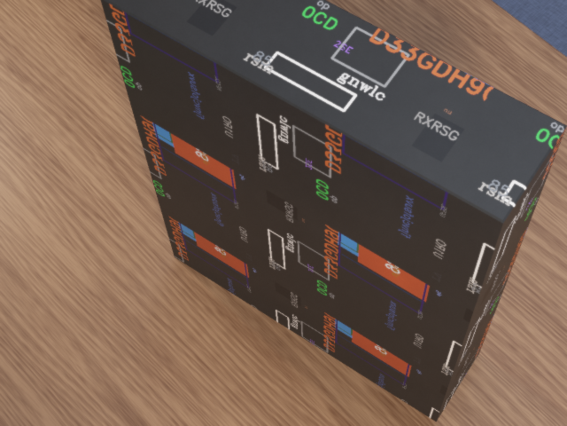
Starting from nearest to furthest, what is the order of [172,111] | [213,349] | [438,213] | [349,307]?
[438,213], [172,111], [349,307], [213,349]

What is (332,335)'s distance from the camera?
645 millimetres

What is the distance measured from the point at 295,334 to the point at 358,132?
27.4cm

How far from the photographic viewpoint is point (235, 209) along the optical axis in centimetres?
57.6

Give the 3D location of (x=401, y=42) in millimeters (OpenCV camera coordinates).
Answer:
(50, -72, 455)

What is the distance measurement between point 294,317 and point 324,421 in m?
0.066

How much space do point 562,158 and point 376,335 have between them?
224 millimetres

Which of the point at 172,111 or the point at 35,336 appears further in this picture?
the point at 35,336

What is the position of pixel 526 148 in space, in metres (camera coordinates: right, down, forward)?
(0.097, -0.026, 0.430)

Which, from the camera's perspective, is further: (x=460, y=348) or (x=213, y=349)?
(x=213, y=349)

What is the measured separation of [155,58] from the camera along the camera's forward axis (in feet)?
1.596

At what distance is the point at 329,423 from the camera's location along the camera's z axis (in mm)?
658

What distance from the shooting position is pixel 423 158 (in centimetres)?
42.9

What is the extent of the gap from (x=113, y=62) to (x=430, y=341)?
0.352 m

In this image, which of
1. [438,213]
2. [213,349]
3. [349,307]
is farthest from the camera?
[213,349]

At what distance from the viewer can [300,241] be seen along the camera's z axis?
0.556 meters

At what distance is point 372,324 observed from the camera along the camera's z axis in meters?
0.589

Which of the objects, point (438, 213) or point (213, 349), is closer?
point (438, 213)

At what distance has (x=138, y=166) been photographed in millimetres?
746

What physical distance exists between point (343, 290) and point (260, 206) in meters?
0.067

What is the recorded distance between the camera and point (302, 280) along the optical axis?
0.600 m

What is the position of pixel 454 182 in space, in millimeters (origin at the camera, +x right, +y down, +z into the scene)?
(67, -12, 424)

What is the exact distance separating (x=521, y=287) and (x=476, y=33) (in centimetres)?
20.3
